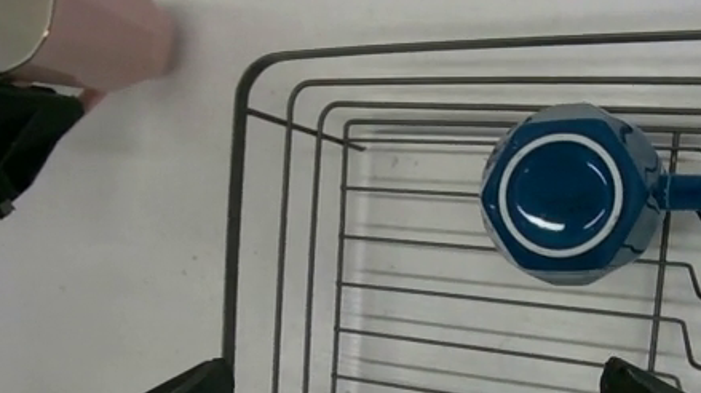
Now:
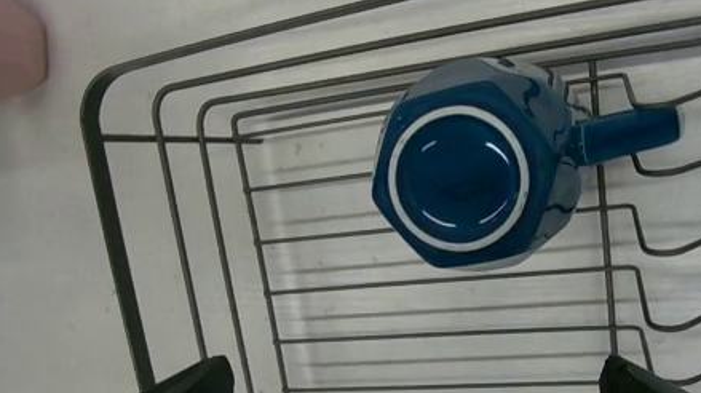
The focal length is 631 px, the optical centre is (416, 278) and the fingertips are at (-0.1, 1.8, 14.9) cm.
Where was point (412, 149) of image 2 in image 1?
[527, 163]
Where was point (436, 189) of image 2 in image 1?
[539, 199]
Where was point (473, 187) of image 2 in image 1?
[571, 204]
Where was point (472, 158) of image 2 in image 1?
[576, 179]
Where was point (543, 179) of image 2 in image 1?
[632, 208]
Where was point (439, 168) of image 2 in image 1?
[546, 182]
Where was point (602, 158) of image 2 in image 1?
[680, 207]
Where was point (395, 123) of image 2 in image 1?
[513, 140]
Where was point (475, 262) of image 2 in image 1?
[556, 270]
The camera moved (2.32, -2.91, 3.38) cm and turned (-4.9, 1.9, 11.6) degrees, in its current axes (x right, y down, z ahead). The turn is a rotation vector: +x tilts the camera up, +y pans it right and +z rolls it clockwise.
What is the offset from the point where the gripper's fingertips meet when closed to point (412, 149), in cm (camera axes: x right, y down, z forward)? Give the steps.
Match in image 1: (527, 163)
Lens distortion: small
With the camera's turn undone = (527, 163) rotated by (4.9, -1.9, -11.6) degrees = (477, 89)
Shift in x = 477 - 412 = 65 px
Pixels from centre = 477 - 416 = 61 px
Depth = (focal length × move right - pixels from centre × move ahead) / shift = (631 × 2.32 - 61 × 3.38) / 65 = (1463.92 - 206.18) / 65 = 1257.74 / 65 = 19.3 cm
Right of the camera = (x - centre x) × depth / focal length = (412 - 416) × 19.3 / 631 = -0.1 cm
Down from the camera = (y - centre y) × depth / focal length = (149 - 278) × 19.3 / 631 = -3.9 cm
From the fingertips = (right, down, depth) - fingertips = (-0.1, -3.9, 19.3) - (-0.1, 1.8, 14.9) = (0.0, -5.7, 4.4) cm
Would closing now pinch that exact spot? no
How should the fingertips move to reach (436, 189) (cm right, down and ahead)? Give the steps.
Match in image 1: (539, 199)
Lens distortion: small
With the camera's turn undone = (539, 199) rotated by (4.9, -1.9, -11.6) degrees = (495, 123)
Shift in y = 123 - 189 = -66 px
Pixels from centre = 123 - 278 = -155 px
Depth = (focal length × move down - pixels from centre × move ahead) / shift = (631 × (-2.91) - (-155) × 3.38) / (-66) = (-1836.21 - (-523.9)) / (-66) = -1312.31 / (-66) = 19.9 cm
Right of the camera = (x - centre x) × depth / focal length = (436 - 416) × 19.9 / 631 = 0.6 cm
Down from the camera = (y - centre y) × depth / focal length = (189 - 278) × 19.9 / 631 = -2.8 cm
From the fingertips = (right, down, depth) - fingertips = (0.6, -2.8, 19.9) - (-0.1, 1.8, 14.9) = (0.7, -4.6, 5.0) cm
Would closing now pinch that exact spot? no
